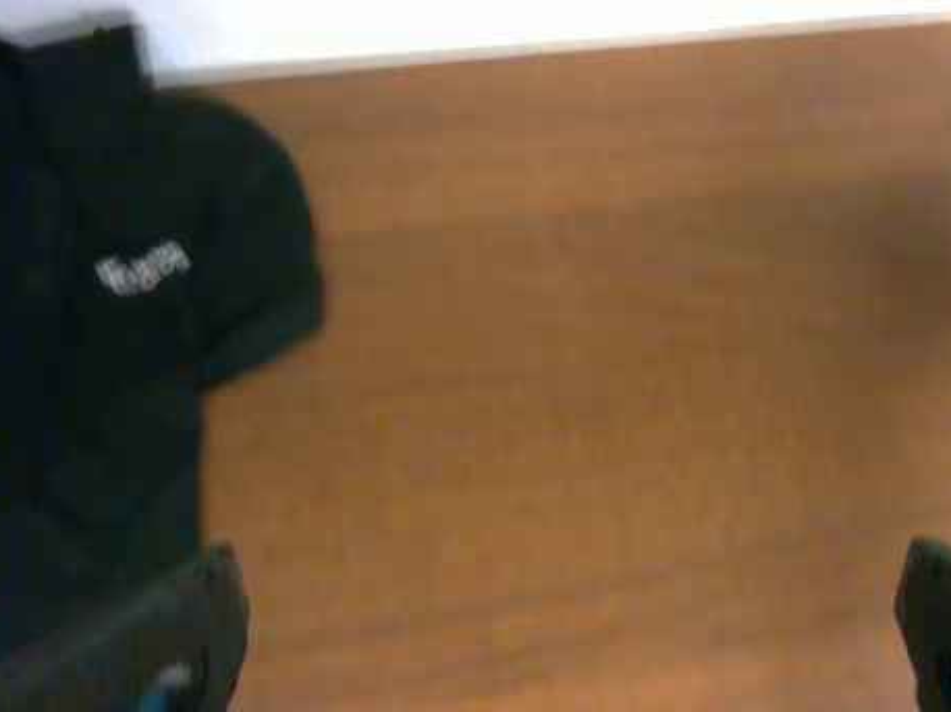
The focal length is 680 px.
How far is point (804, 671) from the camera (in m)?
0.337
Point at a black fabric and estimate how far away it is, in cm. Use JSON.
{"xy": [115, 279], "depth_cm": 40.0}
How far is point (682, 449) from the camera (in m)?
0.384
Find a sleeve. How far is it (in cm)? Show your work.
Position in the image: (258, 275)
Endpoints: (197, 259), (313, 248)
Apparent span = √((313 - 197)² + (259 - 248)²) = 117 px
Physical span ≈ 6.7 cm
Depth = focal length × physical span / apparent span = 680 × 6.7 / 117 = 38.9 cm
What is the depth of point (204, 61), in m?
0.477
